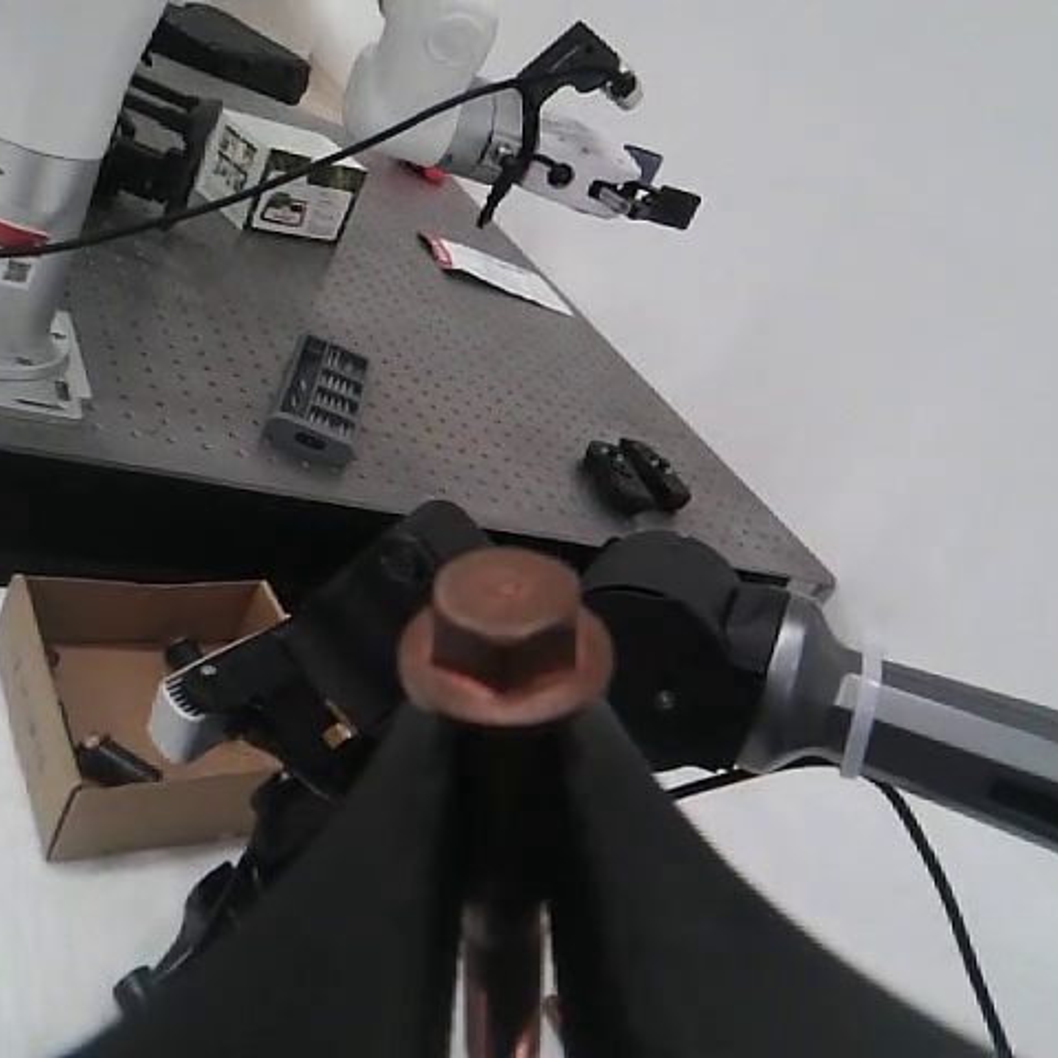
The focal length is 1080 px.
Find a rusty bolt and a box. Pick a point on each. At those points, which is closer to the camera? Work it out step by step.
Rusty bolt: pixel (503, 651), depth ≈ 9.0 cm
Box: pixel (78, 644), depth ≈ 61.6 cm
Comparison: 9.0 < 61.6
Answer: rusty bolt
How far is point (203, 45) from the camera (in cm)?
171.8
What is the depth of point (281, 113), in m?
1.542
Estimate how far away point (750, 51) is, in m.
1.252
